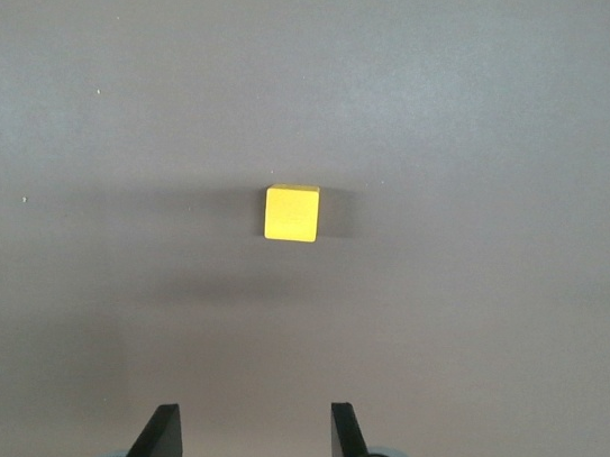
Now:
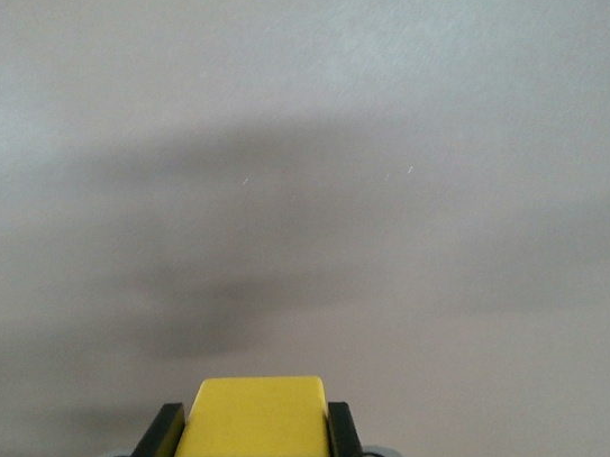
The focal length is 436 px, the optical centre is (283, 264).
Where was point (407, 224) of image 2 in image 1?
[379, 215]
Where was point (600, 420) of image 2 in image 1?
[498, 385]
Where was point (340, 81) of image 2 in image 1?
[349, 113]
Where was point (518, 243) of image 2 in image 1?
[451, 241]
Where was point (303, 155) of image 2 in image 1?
[317, 157]
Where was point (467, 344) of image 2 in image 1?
[410, 311]
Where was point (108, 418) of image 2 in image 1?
[136, 332]
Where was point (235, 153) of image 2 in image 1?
[271, 148]
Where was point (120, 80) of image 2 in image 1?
[205, 87]
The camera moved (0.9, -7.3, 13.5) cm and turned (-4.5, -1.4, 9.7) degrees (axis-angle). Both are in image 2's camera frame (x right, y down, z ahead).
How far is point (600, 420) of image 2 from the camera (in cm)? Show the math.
In image 1: (498, 385)
Lens distortion: small
Without the rotation = (498, 385) rotated by (4.5, 1.4, -9.7) degrees = (522, 312)
Disparity in y = 312 - 420 = -108 px
Pixels from centre = 312 - 264 = 48 px
Depth = (focal length · move down - pixels from centre · move ahead) / disparity = (436 · (-7.3) - 48 · 13.5) / (-108) = (-3182.8 - 648) / (-108) = -3830.8 / (-108) = 35.5 cm
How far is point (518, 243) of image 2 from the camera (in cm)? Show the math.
In image 1: (451, 241)
Lens distortion: small
Without the rotation = (451, 241) rotated by (4.5, 1.4, -9.7) degrees = (456, 177)
Disparity in y = 177 - 243 = -66 px
Pixels from centre = 177 - 264 = -87 px
Depth = (focal length · move down - pixels from centre · move ahead) / disparity = (436 · (-7.3) - (-87) · 13.5) / (-66) = (-3182.8 - (-1174.5)) / (-66) = -2008.3 / (-66) = 30.4 cm
